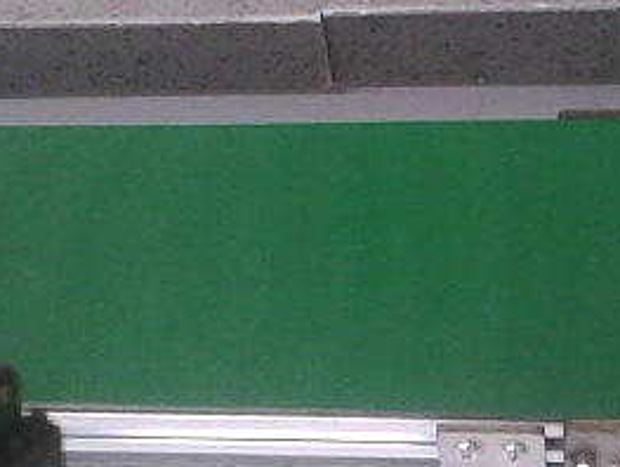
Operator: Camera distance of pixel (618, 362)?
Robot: about 37.2 centimetres
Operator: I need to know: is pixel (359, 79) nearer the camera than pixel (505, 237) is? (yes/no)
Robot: no
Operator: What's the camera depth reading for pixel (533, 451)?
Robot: about 36.7 centimetres
